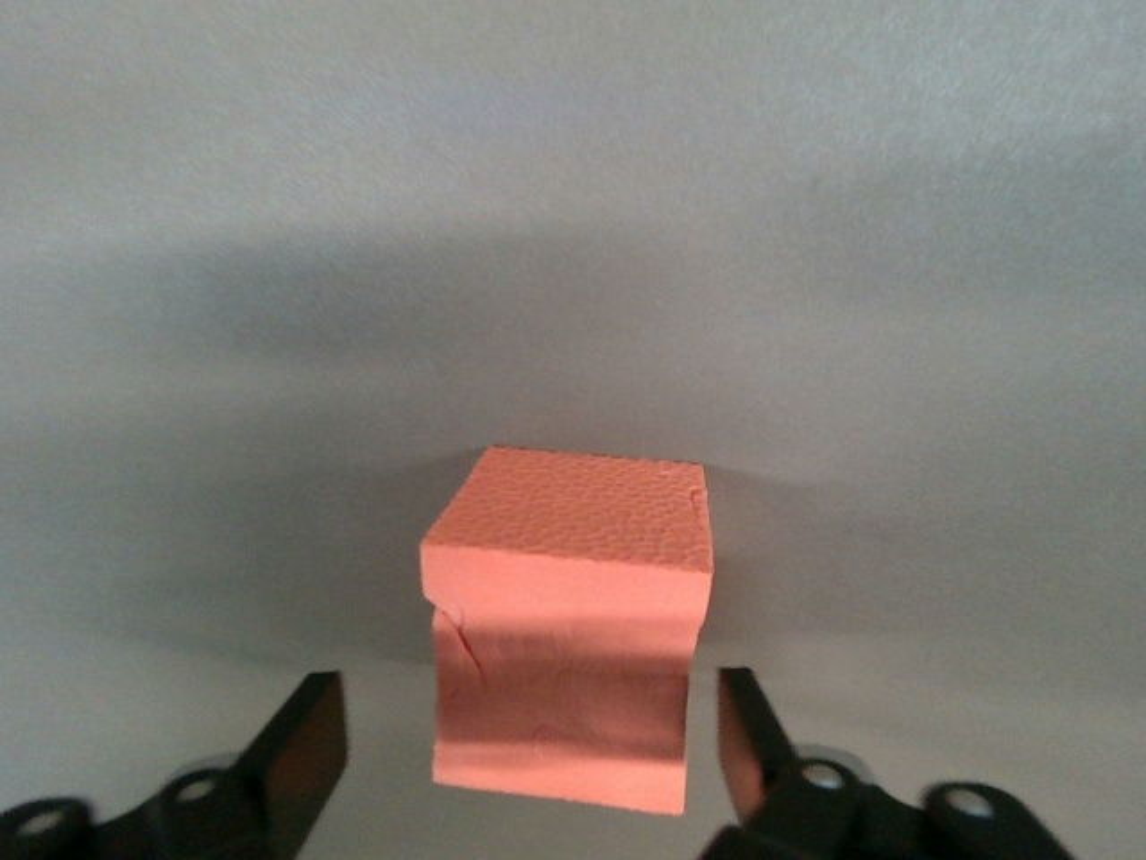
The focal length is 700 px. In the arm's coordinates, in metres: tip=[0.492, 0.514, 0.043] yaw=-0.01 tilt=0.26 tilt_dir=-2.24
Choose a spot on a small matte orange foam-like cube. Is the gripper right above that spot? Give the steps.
Small matte orange foam-like cube: pixel (566, 563)
Spot straight below the gripper: (531, 685)
Gap right in the image ≈ 0.011 m
Gap up in the image ≈ 0.040 m
Image right, in the arm's axes = (cos(yaw), sin(yaw)) = (cos(-0.01), sin(-0.01)) = (1.000, -0.010)
Image up, in the arm's axes = (-sin(yaw), cos(yaw)) = (0.010, 1.000)
Move = gap right × image right + gap up × image up = 0.011 × (1.000, -0.010) + 0.040 × (0.010, 1.000) = (0.011, 0.040) m
New position = tip + move = (0.492, 0.514) + (0.011, 0.040) = (0.503, 0.554) m
Distance to move = √(0.011² + 0.040²) = 0.041 m
Lined up (within 0.02 m)? 0.041 ≥ 0.02, so no
